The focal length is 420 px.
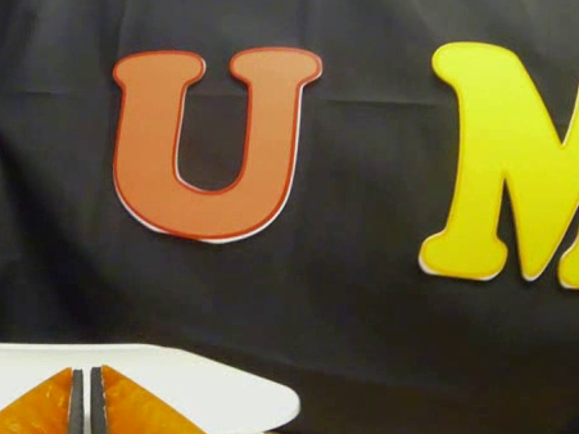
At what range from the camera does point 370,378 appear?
1.674 ft

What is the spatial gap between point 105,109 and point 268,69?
0.263 m

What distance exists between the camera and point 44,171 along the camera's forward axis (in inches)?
21.75

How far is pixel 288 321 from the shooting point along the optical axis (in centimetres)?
53.0

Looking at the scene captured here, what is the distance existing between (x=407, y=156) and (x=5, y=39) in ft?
2.269

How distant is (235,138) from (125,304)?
32.7 cm

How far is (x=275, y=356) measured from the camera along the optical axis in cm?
53.8

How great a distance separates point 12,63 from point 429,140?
2.195ft

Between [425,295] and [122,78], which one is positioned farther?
[122,78]

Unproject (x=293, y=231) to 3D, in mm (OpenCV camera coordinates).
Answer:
(5, 21, 521)

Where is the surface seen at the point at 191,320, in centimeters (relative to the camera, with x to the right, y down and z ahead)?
(-13.1, 16.8, 56.0)

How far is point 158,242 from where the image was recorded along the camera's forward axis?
56.1 centimetres

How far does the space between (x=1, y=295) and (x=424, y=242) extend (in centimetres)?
70.4

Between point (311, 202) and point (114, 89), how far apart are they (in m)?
0.355

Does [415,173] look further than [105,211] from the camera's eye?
No

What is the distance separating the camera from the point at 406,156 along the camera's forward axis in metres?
0.483

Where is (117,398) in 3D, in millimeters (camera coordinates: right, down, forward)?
(-49, 67, 112)

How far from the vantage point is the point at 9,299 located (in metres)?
0.606

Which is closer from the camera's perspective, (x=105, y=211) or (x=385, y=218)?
(x=385, y=218)

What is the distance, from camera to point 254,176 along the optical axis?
526 mm

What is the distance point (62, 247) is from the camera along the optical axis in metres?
0.576
